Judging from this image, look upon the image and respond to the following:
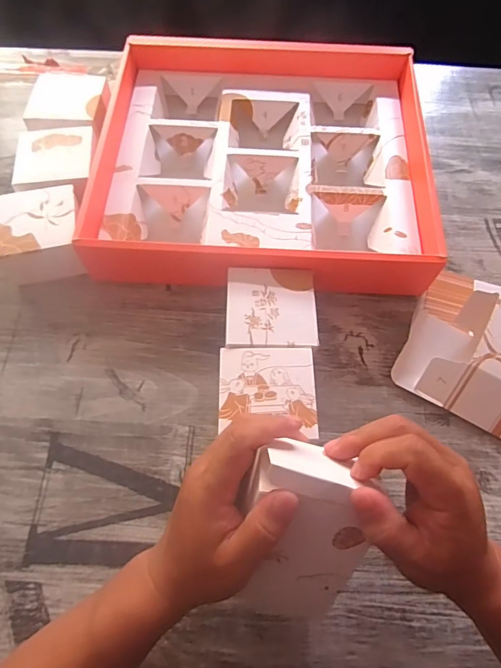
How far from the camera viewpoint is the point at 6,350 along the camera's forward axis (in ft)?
1.465

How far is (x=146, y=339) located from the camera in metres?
0.453

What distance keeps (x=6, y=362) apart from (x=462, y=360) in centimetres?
46.0

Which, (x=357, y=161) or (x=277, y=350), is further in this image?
(x=357, y=161)

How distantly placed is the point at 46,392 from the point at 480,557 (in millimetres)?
394

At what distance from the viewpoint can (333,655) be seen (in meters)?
0.341

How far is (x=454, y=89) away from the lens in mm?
624

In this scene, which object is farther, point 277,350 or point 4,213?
point 4,213

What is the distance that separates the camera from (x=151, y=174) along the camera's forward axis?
531 mm

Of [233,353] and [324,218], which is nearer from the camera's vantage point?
[233,353]

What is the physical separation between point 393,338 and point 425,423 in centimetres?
9.3

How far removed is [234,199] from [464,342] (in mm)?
299

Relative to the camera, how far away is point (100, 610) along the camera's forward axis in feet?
0.937

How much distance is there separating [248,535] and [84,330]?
300mm

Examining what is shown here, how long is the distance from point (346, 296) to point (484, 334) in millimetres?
142

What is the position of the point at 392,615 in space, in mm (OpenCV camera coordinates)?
(119, 235, 353)

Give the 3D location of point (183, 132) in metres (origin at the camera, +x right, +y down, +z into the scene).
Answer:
(-0.085, -0.253, 0.535)

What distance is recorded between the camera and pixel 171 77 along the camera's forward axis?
0.576 m

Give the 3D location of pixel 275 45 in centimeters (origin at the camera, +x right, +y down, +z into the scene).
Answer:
(3.2, -38.2, 56.6)

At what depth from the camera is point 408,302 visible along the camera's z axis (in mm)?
476

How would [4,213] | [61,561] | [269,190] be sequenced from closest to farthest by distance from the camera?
[61,561], [4,213], [269,190]

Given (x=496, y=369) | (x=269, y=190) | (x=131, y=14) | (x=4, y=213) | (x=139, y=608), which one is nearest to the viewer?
(x=139, y=608)

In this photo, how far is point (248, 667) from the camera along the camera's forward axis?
13.25 inches
